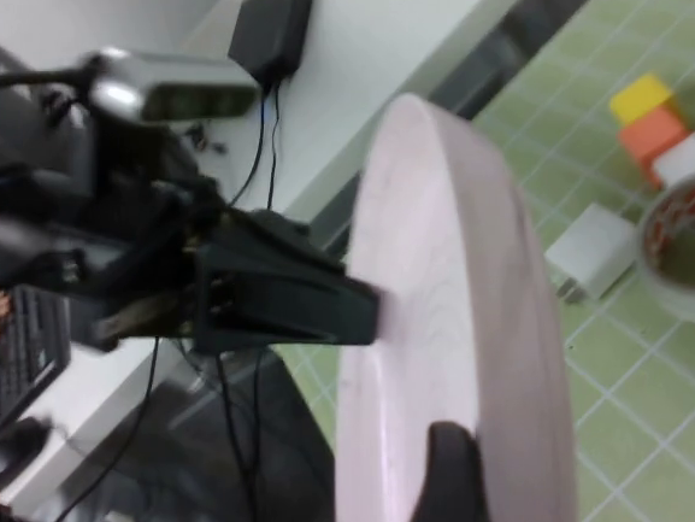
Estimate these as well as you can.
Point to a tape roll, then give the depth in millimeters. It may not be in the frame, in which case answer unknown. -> (694, 246), 468 millimetres
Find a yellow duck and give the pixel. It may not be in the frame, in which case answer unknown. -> unknown
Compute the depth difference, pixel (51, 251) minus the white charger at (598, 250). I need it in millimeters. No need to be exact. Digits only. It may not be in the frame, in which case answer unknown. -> -179
